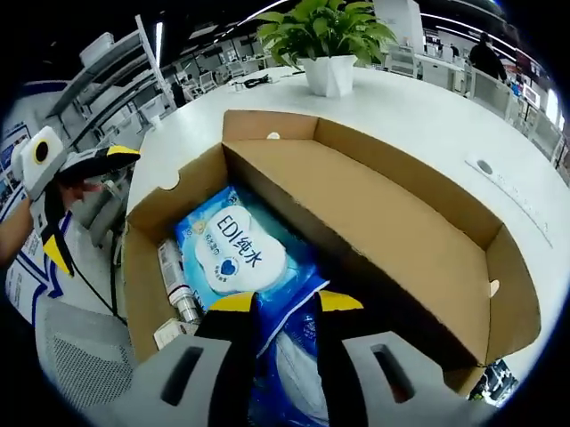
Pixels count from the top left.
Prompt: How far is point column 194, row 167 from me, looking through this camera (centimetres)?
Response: approx. 19.2 centimetres

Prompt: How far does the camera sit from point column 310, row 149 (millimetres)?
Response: approx. 230 millimetres

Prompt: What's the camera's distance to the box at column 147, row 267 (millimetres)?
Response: approx. 155 millimetres

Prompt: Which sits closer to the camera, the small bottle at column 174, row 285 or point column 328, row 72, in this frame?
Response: the small bottle at column 174, row 285

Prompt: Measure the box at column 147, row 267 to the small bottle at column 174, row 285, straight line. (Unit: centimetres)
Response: approx. 3.6 centimetres

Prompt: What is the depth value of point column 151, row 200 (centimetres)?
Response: approx. 17.7 centimetres

